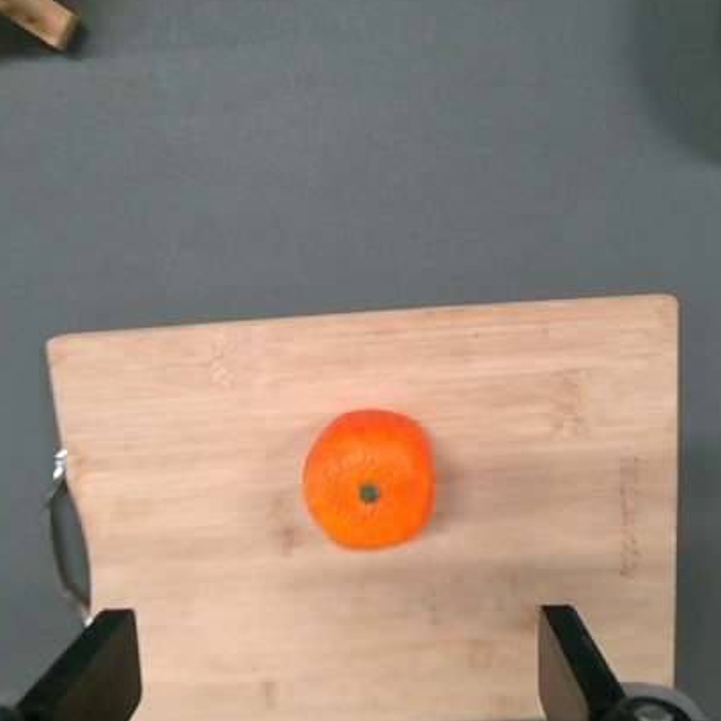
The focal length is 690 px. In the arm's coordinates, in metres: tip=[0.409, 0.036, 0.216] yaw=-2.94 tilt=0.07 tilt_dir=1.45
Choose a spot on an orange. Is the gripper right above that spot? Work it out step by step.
Orange: at (369, 465)
Where the gripper would land: (368, 478)
Gap right in the picture ≈ 0.000 m
Gap up in the picture ≈ 0.006 m
Picture right, in the arm's axes = (cos(yaw), sin(yaw)) = (cos(-2.94), sin(-2.94)) = (-0.980, -0.200)
Picture up, in the arm's axes = (-sin(yaw), cos(yaw)) = (0.200, -0.980)
Move = gap right × picture right + gap up × picture up = 0.000 × (-0.980, -0.200) + 0.006 × (0.200, -0.980) = (0.001, -0.006) m
New position = tip + move = (0.409, 0.036) + (0.001, -0.006) = (0.410, 0.030) m
Distance to move = √(0.001² + (-0.006)²) = 0.006 m
Lined up (within 0.02 m)? 0.006 < 0.02, so yes
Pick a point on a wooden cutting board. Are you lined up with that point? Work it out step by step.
Wooden cutting board: at (275, 631)
Where the gripper would land: (368, 478)
Gap right in the picture ≈ -0.058 m
Gap up in the picture ≈ -0.105 m
Picture right, in the arm's axes = (cos(yaw), sin(yaw)) = (cos(-2.94), sin(-2.94)) = (-0.980, -0.200)
Picture up, in the arm's axes = (-sin(yaw), cos(yaw)) = (0.200, -0.980)
Move = gap right × picture right + gap up × picture up = -0.058 × (-0.980, -0.200) + (-0.105) × (0.200, -0.980) = (0.036, 0.114) m
New position = tip + move = (0.409, 0.036) + (0.036, 0.114) = (0.445, 0.150) m
Distance to move = √(0.036² + 0.114²) = 0.120 m
Lined up (within 0.02 m)? 0.120 ≥ 0.02, so no
